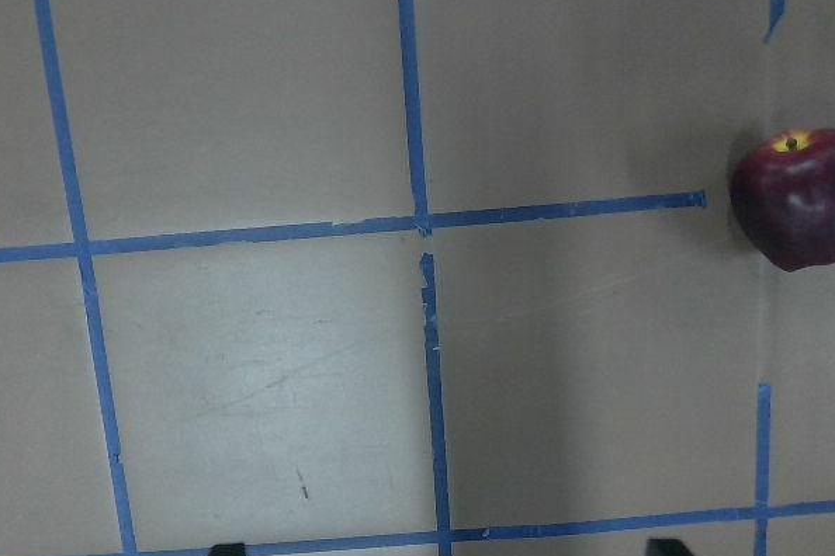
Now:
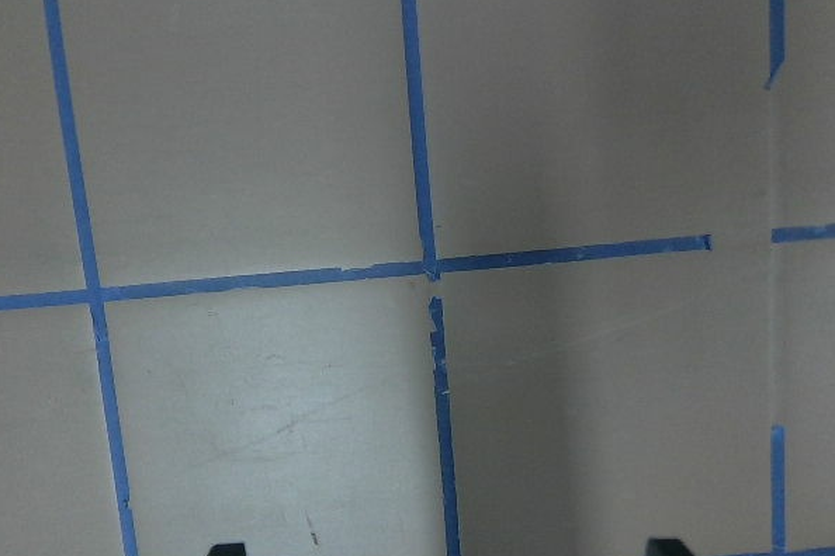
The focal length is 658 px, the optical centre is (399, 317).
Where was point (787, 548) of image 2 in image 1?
[770, 503]
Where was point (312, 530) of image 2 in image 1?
[303, 484]
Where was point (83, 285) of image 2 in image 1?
[71, 239]
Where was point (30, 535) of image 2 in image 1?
[21, 489]
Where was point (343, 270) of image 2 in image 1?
[334, 224]
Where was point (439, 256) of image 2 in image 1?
[431, 211]
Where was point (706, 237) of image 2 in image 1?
[700, 194]
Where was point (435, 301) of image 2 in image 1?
[426, 256]
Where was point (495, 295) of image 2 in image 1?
[487, 251]
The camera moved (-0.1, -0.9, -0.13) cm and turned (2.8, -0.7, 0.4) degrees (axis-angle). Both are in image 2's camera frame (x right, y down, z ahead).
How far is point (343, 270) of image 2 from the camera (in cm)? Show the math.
Same point in image 1: (334, 224)
Lens distortion: small
Corrected for the turn = (334, 224) rotated by (-2.8, 0.7, -0.4) degrees = (342, 257)
Disparity in y = 257 - 270 = -13 px
Pixels from centre = 257 - 317 = -60 px
Depth = (focal length · move down - pixels from centre · move ahead) / disparity = (658 · (-0.9) - (-60) · (-0.13)) / (-13) = (-592.2 - 7.8) / (-13) = -600 / (-13) = 46.2 cm
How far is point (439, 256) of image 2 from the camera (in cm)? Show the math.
Same point in image 1: (431, 211)
Lens distortion: small
Corrected for the turn = (431, 211) rotated by (-2.8, 0.7, -0.4) degrees = (438, 243)
Disparity in y = 243 - 256 = -13 px
Pixels from centre = 243 - 317 = -74 px
Depth = (focal length · move down - pixels from centre · move ahead) / disparity = (658 · (-0.9) - (-74) · (-0.13)) / (-13) = (-592.2 - 9.62) / (-13) = -601.82 / (-13) = 46.3 cm
